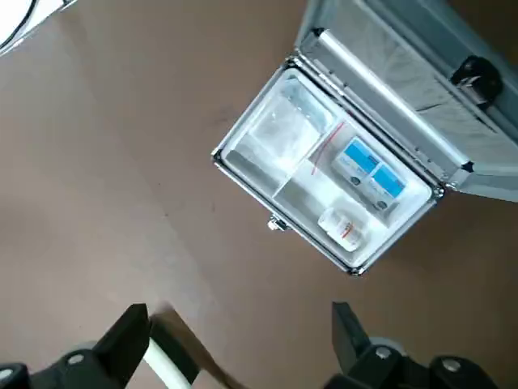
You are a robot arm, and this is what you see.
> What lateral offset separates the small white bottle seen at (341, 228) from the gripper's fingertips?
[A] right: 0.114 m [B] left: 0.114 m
A
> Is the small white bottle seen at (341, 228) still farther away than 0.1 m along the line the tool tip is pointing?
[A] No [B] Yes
B
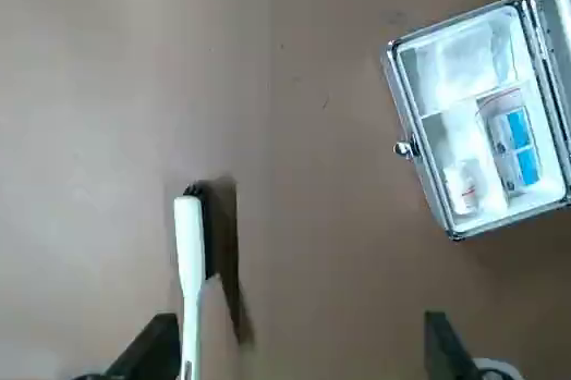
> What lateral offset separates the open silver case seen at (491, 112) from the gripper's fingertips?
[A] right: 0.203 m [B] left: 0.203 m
A
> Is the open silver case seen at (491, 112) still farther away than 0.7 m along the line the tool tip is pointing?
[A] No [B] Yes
A
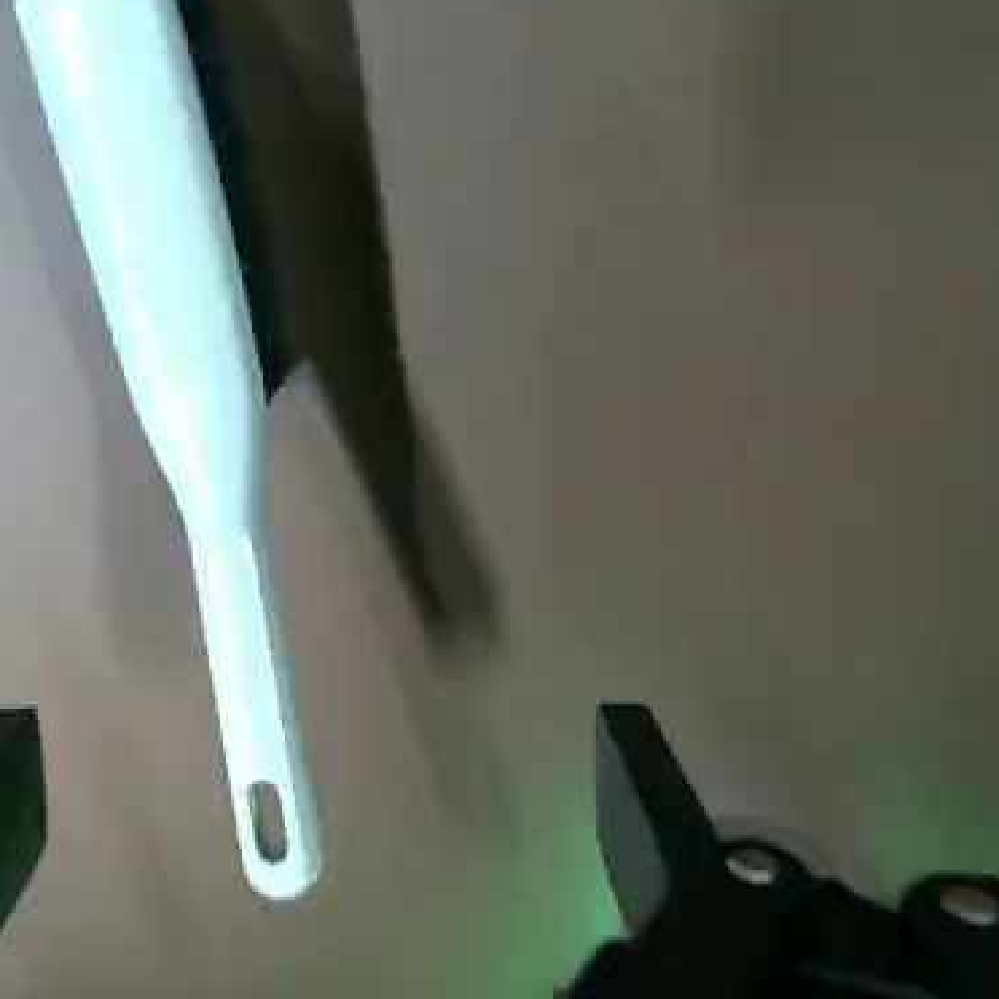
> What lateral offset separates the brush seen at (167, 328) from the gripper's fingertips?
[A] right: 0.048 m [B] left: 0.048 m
B
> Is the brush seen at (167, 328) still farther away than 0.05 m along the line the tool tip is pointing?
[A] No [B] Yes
B
